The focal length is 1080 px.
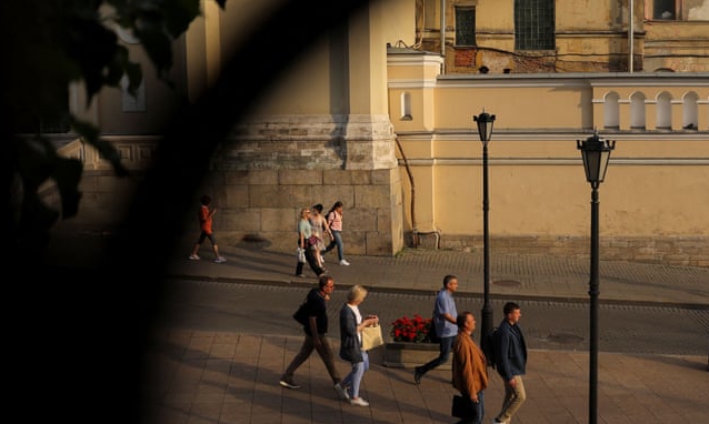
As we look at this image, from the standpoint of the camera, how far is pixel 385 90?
2697 cm

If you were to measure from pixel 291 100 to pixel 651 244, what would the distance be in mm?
9787

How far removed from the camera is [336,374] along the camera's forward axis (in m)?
13.9

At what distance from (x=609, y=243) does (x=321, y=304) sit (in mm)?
15144

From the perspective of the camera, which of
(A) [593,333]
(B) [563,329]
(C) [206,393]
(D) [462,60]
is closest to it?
(A) [593,333]

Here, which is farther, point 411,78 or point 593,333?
point 411,78

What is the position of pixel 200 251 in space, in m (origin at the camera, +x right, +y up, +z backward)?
(-3.65, -0.94, -25.70)

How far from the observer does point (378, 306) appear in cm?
2099

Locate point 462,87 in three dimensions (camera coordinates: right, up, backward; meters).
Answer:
(2.79, 3.21, -27.64)

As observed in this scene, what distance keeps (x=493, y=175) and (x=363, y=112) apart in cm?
427

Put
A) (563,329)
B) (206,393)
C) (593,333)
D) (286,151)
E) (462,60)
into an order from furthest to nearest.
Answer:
(462,60)
(286,151)
(563,329)
(206,393)
(593,333)

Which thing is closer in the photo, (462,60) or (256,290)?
(256,290)

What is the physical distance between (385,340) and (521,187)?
10.9 metres

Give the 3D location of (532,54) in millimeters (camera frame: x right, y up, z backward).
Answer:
(7359, 6491, -44283)

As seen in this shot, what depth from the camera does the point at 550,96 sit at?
89.9 ft

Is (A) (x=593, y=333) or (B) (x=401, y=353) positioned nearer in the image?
(A) (x=593, y=333)

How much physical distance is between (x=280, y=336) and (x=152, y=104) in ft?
26.2

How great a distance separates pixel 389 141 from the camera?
2624 cm

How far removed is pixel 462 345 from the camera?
1154cm

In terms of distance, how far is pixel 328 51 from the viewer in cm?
2562

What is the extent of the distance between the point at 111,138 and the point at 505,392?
1298cm

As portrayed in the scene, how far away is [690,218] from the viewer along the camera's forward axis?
26981mm

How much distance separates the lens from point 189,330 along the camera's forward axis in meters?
17.9
